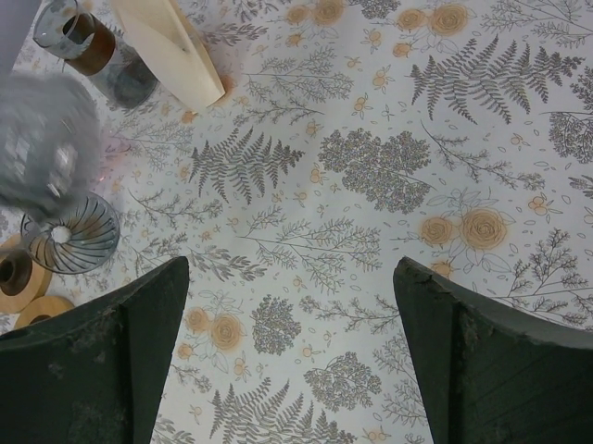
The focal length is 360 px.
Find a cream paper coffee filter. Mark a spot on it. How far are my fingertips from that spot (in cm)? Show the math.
Where the fingertips would meet: at (289, 266), depth ≈ 14.9 cm
Cream paper coffee filter: at (155, 25), depth ≈ 41.2 cm
Ahead = object depth - fingertip depth = 41.2 - 14.9 = 26.3 cm
Right of the fingertips ≈ -15.8 cm
Down from the fingertips ≈ -24.4 cm
Total distance = √(ahead² + right² + down²) = √(26.3² + (-15.8)² + (-24.4)²) = 39.2 cm
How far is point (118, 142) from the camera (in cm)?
53.3
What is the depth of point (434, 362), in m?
0.109
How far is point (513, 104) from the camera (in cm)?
35.6
